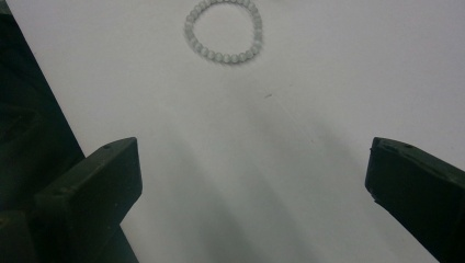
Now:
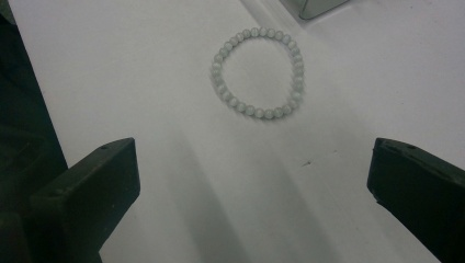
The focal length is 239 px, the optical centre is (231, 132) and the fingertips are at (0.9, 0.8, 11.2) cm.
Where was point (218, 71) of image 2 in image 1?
[190, 28]
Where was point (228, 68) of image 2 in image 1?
[199, 27]
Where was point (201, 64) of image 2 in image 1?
[175, 25]
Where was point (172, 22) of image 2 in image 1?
out of view
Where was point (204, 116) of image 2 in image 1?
[180, 64]
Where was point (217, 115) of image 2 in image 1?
[191, 62]
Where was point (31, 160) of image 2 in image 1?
[23, 132]
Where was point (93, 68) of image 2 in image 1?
[80, 32]
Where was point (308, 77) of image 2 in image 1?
[266, 29]
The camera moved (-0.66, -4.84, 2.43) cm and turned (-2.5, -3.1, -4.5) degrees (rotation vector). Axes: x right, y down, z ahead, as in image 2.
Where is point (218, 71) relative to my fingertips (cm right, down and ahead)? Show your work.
In image 1: (190, 28)
Lens distortion: small
Corrected for the turn = (190, 28) rotated by (2.5, 3.1, 4.5) degrees = (211, 14)
Disparity in y = 14 - 71 = -57 px
Pixels from centre = 14 - 132 = -118 px
Depth = (focal length * move down - pixels from centre * move ahead) / disparity = (239 * (-4.84) - (-118) * 2.43) / (-57) = (-1156.76 - (-286.74)) / (-57) = -870.02 / (-57) = 15.3 cm
Right of the camera = (x - centre x) * depth / focal length = (218 - 231) * 15.3 / 239 = -0.8 cm
Down from the camera = (y - centre y) * depth / focal length = (71 - 132) * 15.3 / 239 = -3.9 cm
Offset = (right, down, depth) - fingertips = (-0.8, -3.9, 15.3) - (0.9, 0.8, 11.2) = (-1.7, -4.7, 4.1) cm
Between the fingers? no
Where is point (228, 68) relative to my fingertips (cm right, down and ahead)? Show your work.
In image 1: (199, 27)
Lens distortion: small
Corrected for the turn = (199, 27) rotated by (2.5, 3.1, 4.5) degrees = (220, 13)
Disparity in y = 13 - 68 = -55 px
Pixels from centre = 13 - 132 = -119 px
Depth = (focal length * move down - pixels from centre * move ahead) / disparity = (239 * (-4.84) - (-119) * 2.43) / (-55) = (-1156.76 - (-289.17)) / (-55) = -867.59 / (-55) = 15.8 cm
Right of the camera = (x - centre x) * depth / focal length = (228 - 231) * 15.8 / 239 = -0.2 cm
Down from the camera = (y - centre y) * depth / focal length = (68 - 132) * 15.8 / 239 = -4.2 cm
Offset = (right, down, depth) - fingertips = (-0.2, -4.2, 15.8) - (0.9, 0.8, 11.2) = (-1.1, -5.0, 4.6) cm
Between the fingers? no
